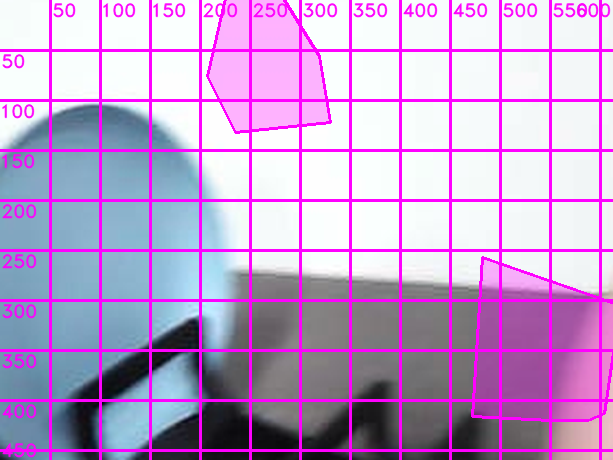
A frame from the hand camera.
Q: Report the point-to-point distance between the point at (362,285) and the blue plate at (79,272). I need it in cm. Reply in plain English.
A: That's roughly 28.6 cm.
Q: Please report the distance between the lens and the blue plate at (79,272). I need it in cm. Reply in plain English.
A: 53.6 cm.
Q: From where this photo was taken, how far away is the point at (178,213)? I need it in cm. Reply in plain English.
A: The depth is 57.7 cm.
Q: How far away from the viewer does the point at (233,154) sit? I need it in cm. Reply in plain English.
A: Close to 75.8 cm.
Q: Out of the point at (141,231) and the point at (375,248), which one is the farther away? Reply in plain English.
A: The farther one is the point at (375,248).
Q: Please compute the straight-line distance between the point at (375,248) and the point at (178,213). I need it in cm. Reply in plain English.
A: 23.5 cm or so.
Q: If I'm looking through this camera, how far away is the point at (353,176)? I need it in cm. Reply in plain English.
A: Roughly 75.3 cm from the viewpoint.
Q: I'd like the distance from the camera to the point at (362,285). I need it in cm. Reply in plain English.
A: 76.7 cm or so.
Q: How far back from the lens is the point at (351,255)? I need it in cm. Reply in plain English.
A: 77.8 cm or so.
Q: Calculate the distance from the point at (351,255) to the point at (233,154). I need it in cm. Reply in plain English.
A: Somewhere around 12.1 cm.
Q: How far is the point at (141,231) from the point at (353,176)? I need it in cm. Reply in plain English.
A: It comes to 23.1 cm.
